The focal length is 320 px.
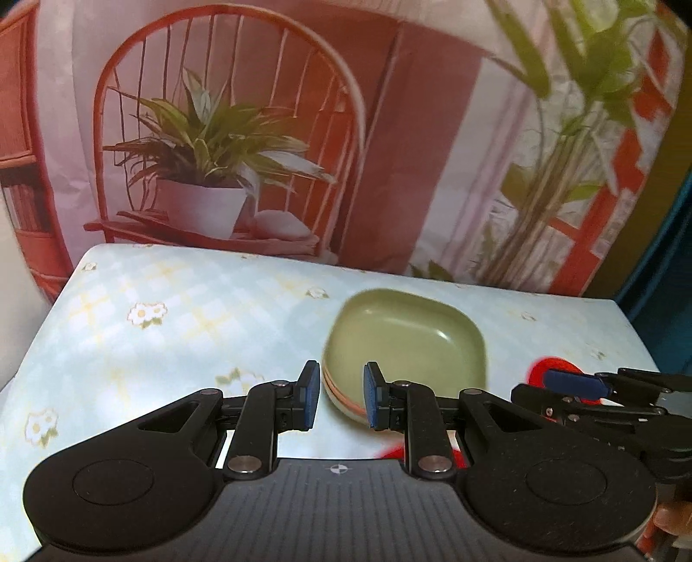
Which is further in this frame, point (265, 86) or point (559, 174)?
point (559, 174)

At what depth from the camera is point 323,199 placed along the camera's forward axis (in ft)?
1.45

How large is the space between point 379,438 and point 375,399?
0.581ft

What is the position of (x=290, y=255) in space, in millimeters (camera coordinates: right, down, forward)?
(-78, -58, 502)

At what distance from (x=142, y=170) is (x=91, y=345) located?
27.5 cm

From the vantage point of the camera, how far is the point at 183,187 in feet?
1.36

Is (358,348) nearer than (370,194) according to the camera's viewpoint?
Yes

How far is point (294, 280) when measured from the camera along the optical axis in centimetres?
39.5

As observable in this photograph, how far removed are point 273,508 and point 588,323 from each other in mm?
605

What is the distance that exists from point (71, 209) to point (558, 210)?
84.1 centimetres

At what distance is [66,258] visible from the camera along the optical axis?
0.48 m

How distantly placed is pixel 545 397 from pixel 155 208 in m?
0.54

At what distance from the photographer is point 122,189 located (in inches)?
16.23

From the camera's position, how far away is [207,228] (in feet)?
1.50

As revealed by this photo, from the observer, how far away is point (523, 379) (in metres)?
0.34

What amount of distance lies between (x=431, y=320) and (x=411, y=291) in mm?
98

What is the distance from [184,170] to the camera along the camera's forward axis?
39.9 cm

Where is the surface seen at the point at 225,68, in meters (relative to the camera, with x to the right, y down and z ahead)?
(-0.139, -0.273, 0.308)

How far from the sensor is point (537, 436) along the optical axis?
6.2 cm

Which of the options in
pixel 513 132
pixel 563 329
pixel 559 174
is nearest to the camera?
pixel 513 132

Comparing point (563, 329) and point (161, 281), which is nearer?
point (161, 281)

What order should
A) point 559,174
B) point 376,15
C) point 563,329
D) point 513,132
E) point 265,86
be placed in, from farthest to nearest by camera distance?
point 563,329, point 559,174, point 513,132, point 265,86, point 376,15

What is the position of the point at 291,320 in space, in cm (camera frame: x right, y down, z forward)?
(-5.1, 3.0, 34.3)
